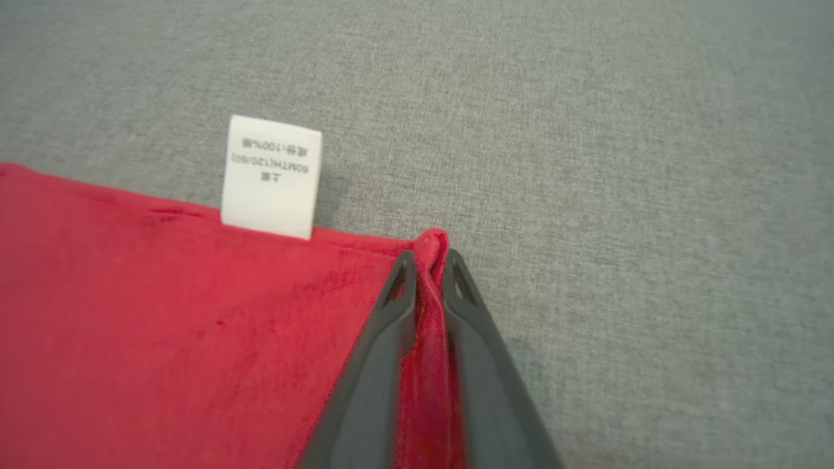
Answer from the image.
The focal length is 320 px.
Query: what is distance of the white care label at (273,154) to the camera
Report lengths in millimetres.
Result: 92
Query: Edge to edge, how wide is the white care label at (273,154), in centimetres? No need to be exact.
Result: 3
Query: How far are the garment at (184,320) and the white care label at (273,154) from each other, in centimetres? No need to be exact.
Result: 5
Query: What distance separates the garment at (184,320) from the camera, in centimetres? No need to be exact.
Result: 9
